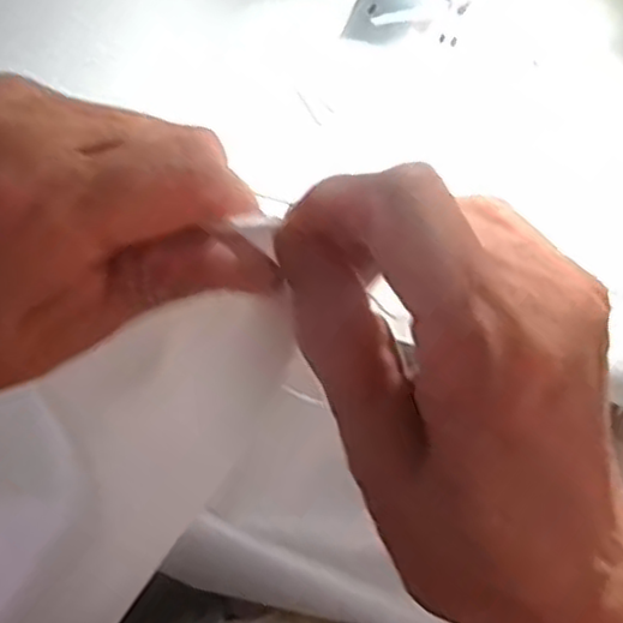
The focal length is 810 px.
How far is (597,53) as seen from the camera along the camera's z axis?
0.448 meters

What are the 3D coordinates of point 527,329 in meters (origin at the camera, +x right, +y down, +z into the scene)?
(0.042, 0.003, 0.154)

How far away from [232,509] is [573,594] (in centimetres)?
28.7

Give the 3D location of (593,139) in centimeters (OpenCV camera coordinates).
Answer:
(15.7, -9.5, 43.4)

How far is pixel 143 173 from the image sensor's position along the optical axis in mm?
174

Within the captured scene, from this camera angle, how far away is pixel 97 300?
19.4cm

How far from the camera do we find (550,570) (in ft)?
0.605

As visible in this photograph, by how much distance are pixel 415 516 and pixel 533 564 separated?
2.9 centimetres

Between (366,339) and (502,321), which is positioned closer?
(502,321)

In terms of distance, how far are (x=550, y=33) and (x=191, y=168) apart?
1.151 feet

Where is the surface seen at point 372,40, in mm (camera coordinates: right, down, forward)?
(37, -162, 474)

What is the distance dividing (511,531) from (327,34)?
14.64 inches

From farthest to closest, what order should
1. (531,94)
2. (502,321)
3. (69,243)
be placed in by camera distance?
1. (531,94)
2. (69,243)
3. (502,321)

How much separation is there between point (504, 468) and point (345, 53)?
0.359 meters

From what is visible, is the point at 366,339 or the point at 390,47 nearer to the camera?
the point at 366,339

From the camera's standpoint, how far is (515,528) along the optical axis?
0.176 m

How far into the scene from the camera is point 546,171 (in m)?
0.435

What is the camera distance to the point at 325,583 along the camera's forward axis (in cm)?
43.7

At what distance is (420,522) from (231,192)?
0.086 m

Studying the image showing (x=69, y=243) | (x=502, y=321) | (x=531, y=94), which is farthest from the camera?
(x=531, y=94)

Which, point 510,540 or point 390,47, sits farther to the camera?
point 390,47

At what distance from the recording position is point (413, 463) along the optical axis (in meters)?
0.176

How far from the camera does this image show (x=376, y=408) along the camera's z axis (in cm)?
18.1
